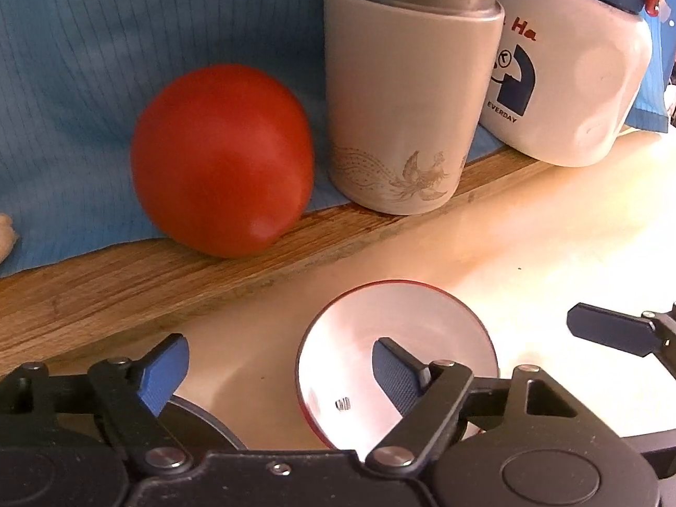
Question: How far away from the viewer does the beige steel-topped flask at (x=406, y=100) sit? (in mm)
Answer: The beige steel-topped flask at (x=406, y=100) sits about 122 mm away.

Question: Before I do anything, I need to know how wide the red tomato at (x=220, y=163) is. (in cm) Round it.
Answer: I'd put it at 7 cm.

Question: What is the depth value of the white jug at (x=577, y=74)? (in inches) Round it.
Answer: 5 in or so.

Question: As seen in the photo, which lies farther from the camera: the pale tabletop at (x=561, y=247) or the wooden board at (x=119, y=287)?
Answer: The pale tabletop is the more distant one.

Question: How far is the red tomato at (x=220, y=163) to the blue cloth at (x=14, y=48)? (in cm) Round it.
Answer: About 10 cm apart.

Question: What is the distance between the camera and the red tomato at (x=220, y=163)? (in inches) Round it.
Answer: Somewhere near 5 in.

